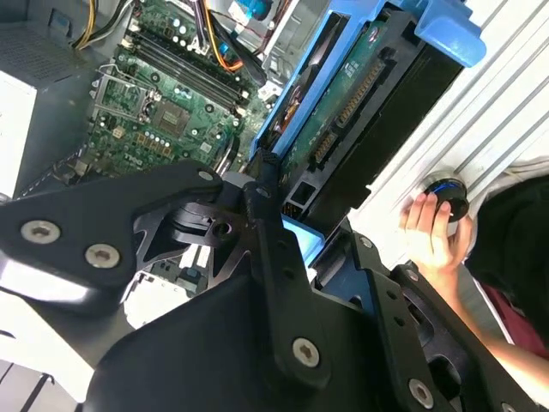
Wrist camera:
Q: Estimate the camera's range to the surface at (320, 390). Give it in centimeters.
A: 6.1
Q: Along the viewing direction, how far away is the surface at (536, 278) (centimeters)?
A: 69.7
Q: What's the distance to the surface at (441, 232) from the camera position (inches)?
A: 18.4
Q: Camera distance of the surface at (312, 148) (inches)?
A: 4.8
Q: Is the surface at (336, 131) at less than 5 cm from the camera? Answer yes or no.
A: No.
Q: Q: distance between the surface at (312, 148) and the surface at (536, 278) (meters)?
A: 0.802
